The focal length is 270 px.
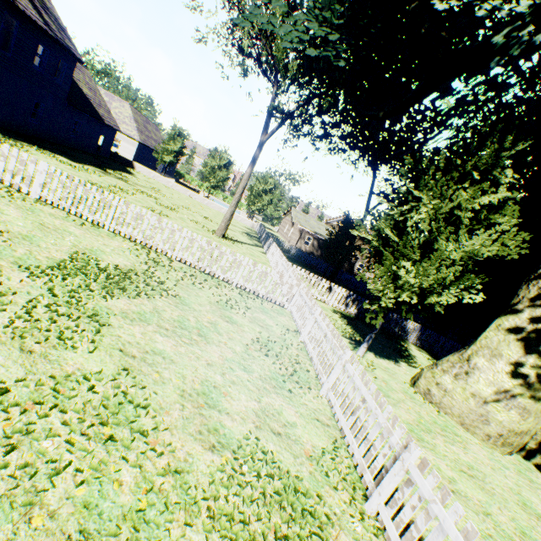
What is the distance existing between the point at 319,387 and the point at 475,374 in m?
6.11

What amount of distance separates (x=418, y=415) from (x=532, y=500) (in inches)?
111

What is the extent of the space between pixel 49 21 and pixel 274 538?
99.1 ft

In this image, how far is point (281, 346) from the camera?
7.86m

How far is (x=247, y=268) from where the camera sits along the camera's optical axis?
10586 mm

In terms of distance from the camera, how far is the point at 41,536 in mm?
2293

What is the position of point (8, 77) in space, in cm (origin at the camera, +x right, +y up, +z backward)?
(-1660, 1222, -1711)

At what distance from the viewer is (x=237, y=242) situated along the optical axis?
20688 millimetres

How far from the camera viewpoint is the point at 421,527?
338cm

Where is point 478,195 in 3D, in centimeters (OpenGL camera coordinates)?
(613, 221, -799)

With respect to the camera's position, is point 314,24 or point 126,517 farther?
point 314,24

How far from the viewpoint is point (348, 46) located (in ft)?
37.2

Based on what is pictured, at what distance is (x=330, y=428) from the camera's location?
17.9ft

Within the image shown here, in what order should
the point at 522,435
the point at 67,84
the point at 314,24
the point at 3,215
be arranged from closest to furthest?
the point at 3,215, the point at 522,435, the point at 314,24, the point at 67,84

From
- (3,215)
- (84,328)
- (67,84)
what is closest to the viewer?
(84,328)

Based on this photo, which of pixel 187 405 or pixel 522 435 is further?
pixel 522 435

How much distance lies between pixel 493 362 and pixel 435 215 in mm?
5092

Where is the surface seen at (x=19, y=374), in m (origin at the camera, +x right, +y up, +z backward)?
(-3.22, -1.33, -3.46)

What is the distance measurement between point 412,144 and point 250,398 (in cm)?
1795

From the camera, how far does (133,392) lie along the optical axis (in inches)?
159

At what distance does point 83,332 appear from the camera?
4.65 m

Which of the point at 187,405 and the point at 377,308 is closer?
the point at 187,405

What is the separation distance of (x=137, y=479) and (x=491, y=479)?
826cm
